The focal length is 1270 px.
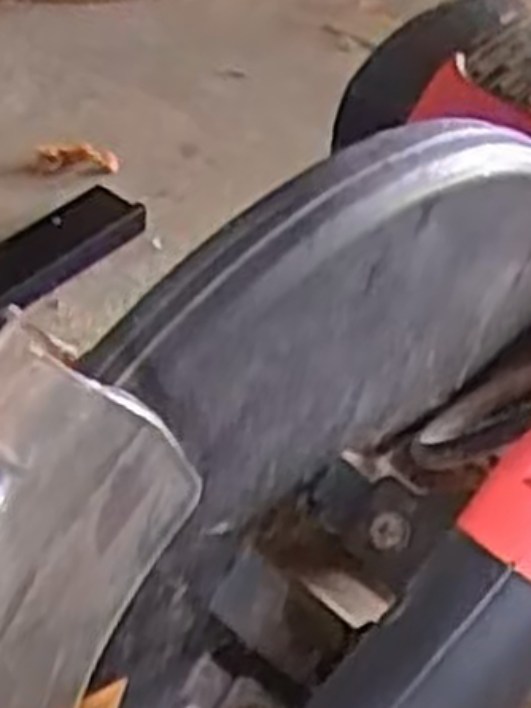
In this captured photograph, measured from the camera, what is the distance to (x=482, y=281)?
35.3cm

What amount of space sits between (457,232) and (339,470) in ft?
0.23

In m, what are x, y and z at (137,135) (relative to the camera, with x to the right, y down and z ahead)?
(-0.091, -0.152, 0.905)

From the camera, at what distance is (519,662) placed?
206 mm

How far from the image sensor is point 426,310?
337mm

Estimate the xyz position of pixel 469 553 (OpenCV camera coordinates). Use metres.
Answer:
(0.034, 0.033, 0.212)

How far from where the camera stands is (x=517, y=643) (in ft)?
0.68

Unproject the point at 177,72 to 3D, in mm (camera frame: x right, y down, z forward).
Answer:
(-67, -207, 962)

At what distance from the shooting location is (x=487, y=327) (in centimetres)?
37.3

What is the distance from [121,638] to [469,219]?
0.444 feet

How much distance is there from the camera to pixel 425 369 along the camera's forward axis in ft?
1.17

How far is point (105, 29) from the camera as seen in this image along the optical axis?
1.01m

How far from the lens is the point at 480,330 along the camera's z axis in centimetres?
37.0

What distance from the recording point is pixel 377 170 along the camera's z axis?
0.966 feet
